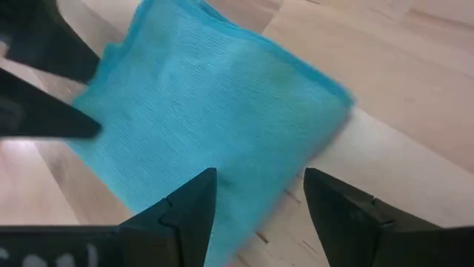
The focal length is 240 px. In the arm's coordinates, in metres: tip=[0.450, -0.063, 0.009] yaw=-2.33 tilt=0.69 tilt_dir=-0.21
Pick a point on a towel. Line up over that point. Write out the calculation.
Towel: at (204, 100)
Where the gripper would land: (270, 177)
Gap right in the image ≈ -0.036 m
Gap up in the image ≈ 0.044 m
Image right, in the arm's axes = (cos(yaw), sin(yaw)) = (cos(-2.33), sin(-2.33)) = (-0.688, -0.725)
Image up, in the arm's axes = (-sin(yaw), cos(yaw)) = (0.725, -0.688)
Move = gap right × image right + gap up × image up = -0.036 × (-0.688, -0.725) + 0.044 × (0.725, -0.688) = (0.057, -0.004) m
Goal = tip + move = (0.450, -0.063) + (0.057, -0.004) = (0.507, -0.067) m
Length of the move = √(0.057² + (-0.004)²) = 0.057 m
Lined up before the move (within 0.02 m)? 0.057 ≥ 0.02, so no
